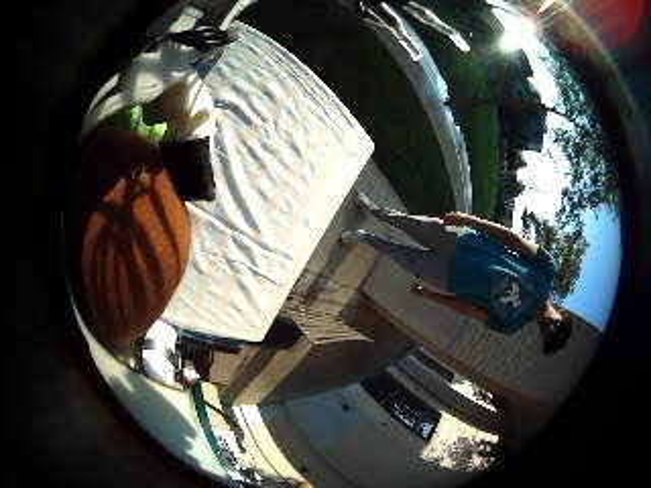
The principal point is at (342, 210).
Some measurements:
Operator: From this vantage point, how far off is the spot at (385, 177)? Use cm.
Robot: 157.8
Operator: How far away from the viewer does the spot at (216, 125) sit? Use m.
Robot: 0.210
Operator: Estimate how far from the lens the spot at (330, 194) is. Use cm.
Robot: 40.2
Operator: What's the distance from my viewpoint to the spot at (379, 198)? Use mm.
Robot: 1590
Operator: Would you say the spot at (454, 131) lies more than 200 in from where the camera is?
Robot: no
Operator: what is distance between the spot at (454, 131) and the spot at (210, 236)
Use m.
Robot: 4.256
